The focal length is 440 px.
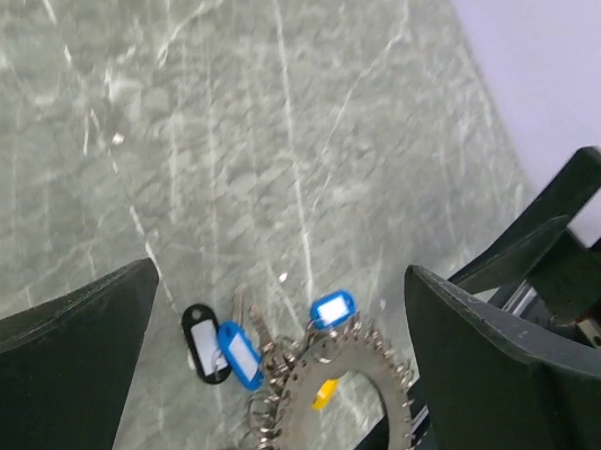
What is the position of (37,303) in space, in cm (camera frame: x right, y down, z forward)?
(-12.9, 3.9, 21.4)

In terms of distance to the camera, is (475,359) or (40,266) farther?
(40,266)

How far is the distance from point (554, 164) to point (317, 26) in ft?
1.541

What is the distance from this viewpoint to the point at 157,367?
0.243 m

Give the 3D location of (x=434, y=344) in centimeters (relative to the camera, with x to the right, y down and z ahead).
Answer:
(3.5, 3.1, 11.7)

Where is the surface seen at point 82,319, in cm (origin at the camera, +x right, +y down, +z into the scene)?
(-4.9, 2.2, 9.9)

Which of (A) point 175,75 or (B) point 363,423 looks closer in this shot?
(A) point 175,75

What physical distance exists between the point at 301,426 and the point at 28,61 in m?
0.277

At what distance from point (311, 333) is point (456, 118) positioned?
382 mm

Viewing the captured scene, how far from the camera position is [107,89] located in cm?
26.7

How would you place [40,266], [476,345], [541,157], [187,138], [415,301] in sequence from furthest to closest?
1. [541,157]
2. [187,138]
3. [40,266]
4. [415,301]
5. [476,345]

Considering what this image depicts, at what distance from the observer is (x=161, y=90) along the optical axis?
0.292 metres

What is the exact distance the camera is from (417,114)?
19.90 inches

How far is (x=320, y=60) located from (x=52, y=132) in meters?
0.256

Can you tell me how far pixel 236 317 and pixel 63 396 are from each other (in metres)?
0.191

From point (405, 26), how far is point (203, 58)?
0.326m

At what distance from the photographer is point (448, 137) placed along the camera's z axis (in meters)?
0.541

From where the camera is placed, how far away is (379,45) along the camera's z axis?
0.492 m

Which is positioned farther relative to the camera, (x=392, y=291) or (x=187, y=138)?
(x=392, y=291)

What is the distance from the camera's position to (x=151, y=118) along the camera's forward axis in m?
0.282

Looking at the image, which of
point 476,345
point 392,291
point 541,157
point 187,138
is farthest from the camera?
point 541,157

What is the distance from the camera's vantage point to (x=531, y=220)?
0.255m

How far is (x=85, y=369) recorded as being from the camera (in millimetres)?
101
